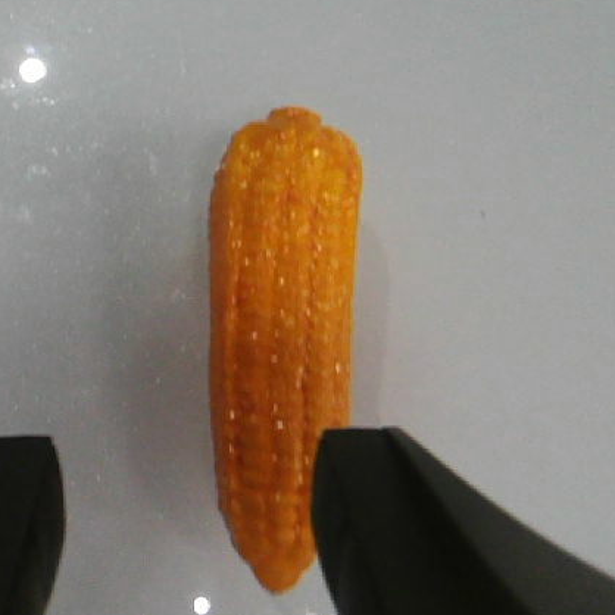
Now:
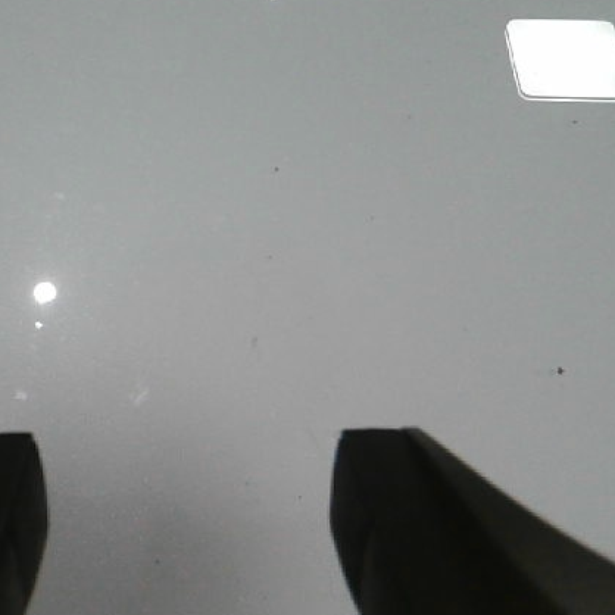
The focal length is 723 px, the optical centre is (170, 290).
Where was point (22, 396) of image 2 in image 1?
out of view
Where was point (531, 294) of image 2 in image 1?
out of view
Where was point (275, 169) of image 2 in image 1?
hidden
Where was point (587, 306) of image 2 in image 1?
out of view
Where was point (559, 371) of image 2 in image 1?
out of view
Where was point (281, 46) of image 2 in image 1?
out of view
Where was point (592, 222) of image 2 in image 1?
out of view
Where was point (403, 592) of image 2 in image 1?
on the gripper
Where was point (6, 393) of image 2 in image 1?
out of view
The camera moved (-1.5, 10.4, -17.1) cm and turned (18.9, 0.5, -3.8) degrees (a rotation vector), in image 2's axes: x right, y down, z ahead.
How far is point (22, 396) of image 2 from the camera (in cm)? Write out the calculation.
Same point in image 1: out of view, so can't triangulate
Depth ≈ 36.6 cm
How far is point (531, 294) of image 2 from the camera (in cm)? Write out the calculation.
Same point in image 1: out of view, so can't triangulate
Depth ≈ 38.3 cm
